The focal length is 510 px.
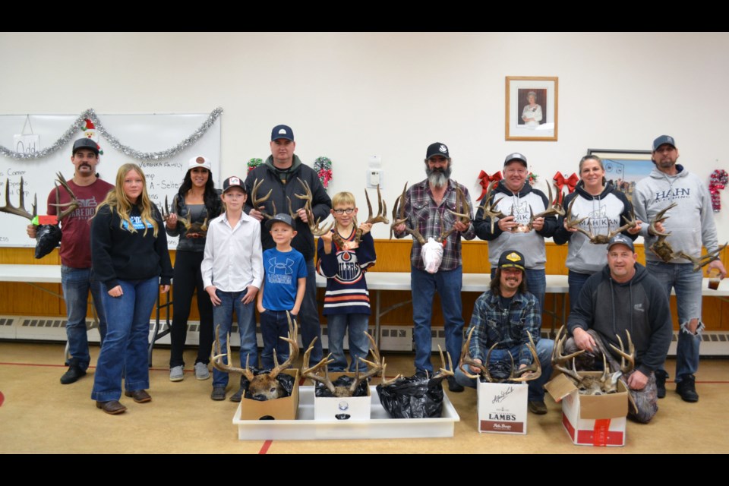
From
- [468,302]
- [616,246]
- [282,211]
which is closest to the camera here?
[616,246]

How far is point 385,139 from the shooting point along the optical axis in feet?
20.3

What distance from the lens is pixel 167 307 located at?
18.0ft

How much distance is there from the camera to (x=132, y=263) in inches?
154

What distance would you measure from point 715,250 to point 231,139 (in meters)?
5.14

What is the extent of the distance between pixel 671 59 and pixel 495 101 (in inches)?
85.3

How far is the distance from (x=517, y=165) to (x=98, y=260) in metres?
3.44

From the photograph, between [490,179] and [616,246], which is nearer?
[616,246]

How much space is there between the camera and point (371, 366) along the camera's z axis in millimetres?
3684

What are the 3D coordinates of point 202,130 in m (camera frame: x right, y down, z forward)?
(-1.96, -1.37, 6.24)

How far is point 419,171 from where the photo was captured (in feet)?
20.4

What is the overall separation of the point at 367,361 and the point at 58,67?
5549 millimetres

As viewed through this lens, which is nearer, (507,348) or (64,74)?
(507,348)

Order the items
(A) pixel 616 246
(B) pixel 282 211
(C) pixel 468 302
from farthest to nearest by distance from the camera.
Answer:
(C) pixel 468 302, (B) pixel 282 211, (A) pixel 616 246

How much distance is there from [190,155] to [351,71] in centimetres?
223

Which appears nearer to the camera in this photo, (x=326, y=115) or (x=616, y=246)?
(x=616, y=246)

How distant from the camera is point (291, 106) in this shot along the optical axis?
6191 mm

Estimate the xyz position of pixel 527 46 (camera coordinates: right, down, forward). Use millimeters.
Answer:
(1941, -2339, 6137)

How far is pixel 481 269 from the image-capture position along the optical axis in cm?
611

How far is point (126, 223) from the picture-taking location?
389 cm

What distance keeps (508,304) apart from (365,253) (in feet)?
3.97

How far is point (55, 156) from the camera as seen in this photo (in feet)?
21.1

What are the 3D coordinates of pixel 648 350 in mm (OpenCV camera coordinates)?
(2125, 805, 3857)
